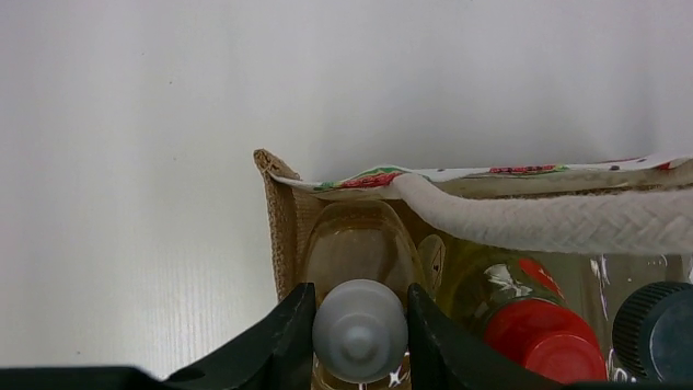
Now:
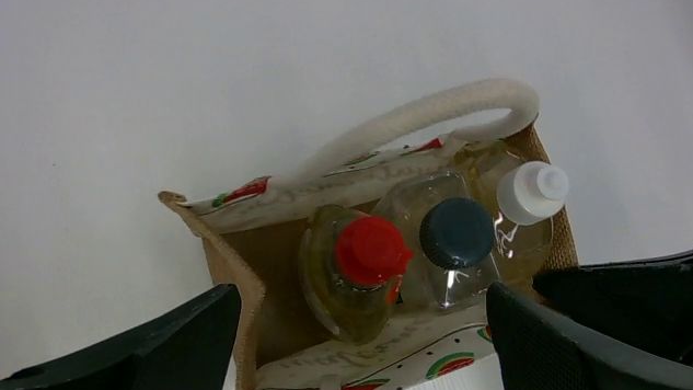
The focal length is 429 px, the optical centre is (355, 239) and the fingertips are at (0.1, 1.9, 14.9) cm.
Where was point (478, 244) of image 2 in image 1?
out of view
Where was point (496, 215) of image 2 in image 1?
out of view
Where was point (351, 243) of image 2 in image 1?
[525, 345]
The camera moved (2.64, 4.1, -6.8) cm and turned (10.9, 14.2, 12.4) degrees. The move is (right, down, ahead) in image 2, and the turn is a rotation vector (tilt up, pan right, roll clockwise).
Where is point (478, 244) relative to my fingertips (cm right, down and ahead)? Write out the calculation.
Match in image 1: out of view, so can't triangulate
Depth by eye ≈ 20.9 cm
Right of the camera = (x - centre x) × depth / focal length = (478 - 355) × 20.9 / 429 = 6.0 cm
Down from the camera = (y - centre y) × depth / focal length = (244 - 239) × 20.9 / 429 = 0.2 cm
From the fingertips = (right, down, depth) - fingertips = (6.0, 0.2, 20.9) - (0.1, 1.9, 14.9) = (5.9, -1.7, 6.0) cm
Between the fingers? no
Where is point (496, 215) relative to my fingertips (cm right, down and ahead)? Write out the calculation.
Match in image 1: out of view, so can't triangulate
Depth by eye ≈ 23.8 cm
Right of the camera = (x - centre x) × depth / focal length = (496 - 355) × 23.8 / 429 = 7.8 cm
Down from the camera = (y - centre y) × depth / focal length = (215 - 239) × 23.8 / 429 = -1.3 cm
From the fingertips = (right, down, depth) - fingertips = (7.8, -1.3, 23.8) - (0.1, 1.9, 14.9) = (7.7, -3.2, 8.9) cm
Between the fingers? no
